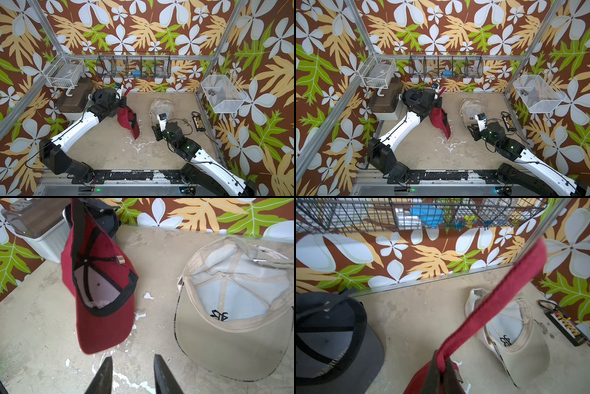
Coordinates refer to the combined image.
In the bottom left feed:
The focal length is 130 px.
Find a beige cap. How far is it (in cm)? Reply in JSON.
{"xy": [238, 334], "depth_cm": 24.1}
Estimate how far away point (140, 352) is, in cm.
31.3
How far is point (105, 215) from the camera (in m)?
0.55
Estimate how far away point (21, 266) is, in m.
0.61
